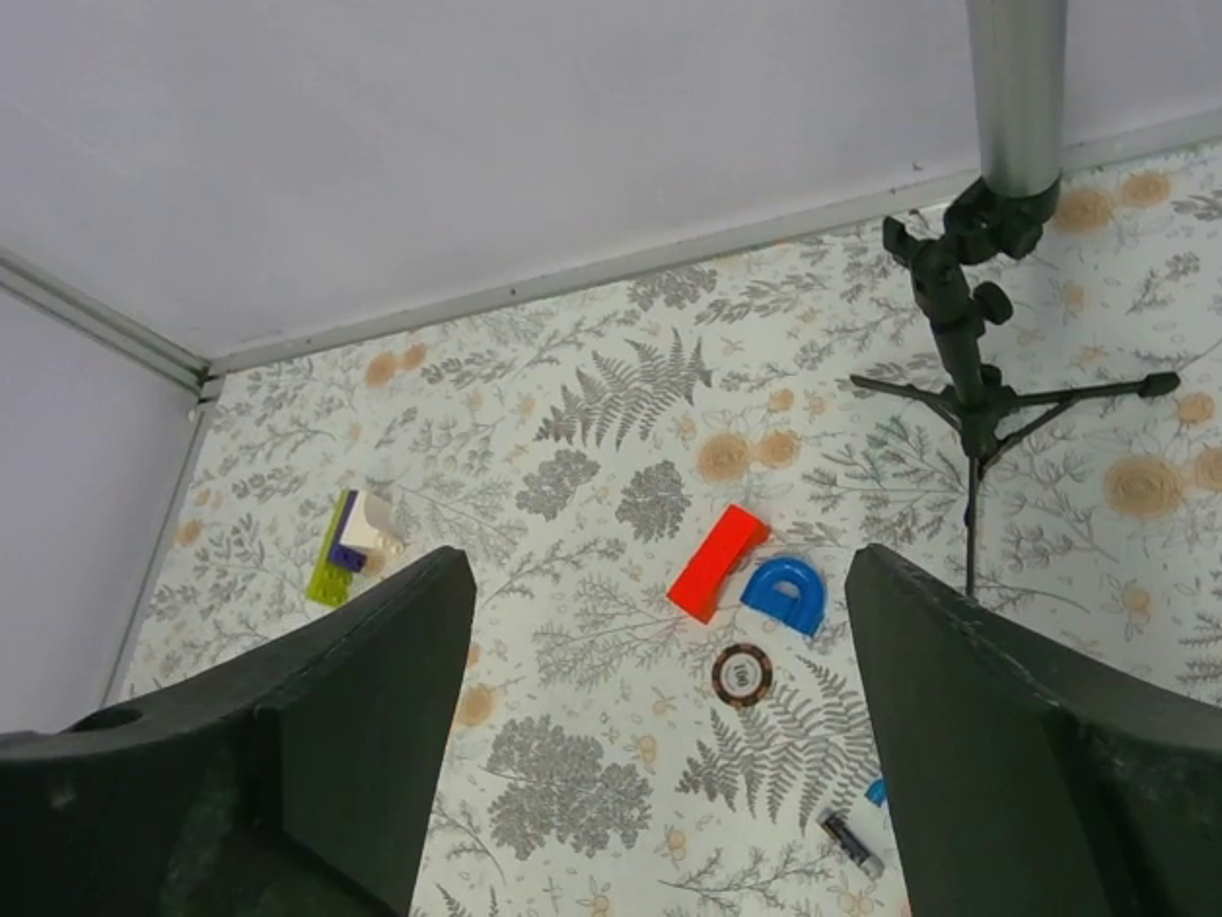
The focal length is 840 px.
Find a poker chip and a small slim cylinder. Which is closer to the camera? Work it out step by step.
Poker chip: at (744, 664), depth ≈ 52.8 cm
Small slim cylinder: at (1030, 137), depth ≈ 32.4 cm
Compare the depths: 32.4 < 52.8
Answer: small slim cylinder
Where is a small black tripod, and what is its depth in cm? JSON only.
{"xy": [991, 224], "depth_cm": 35.0}
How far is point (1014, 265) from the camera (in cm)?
56.6
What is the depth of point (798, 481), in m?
0.568
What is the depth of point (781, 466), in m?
0.578
